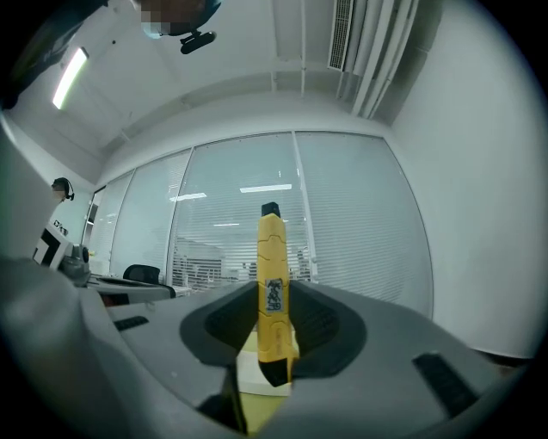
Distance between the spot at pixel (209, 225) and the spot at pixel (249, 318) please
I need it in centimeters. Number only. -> 93.5
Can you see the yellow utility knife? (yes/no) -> Yes
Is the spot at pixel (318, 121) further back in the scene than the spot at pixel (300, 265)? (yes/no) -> Yes
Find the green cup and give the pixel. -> Green cup not found
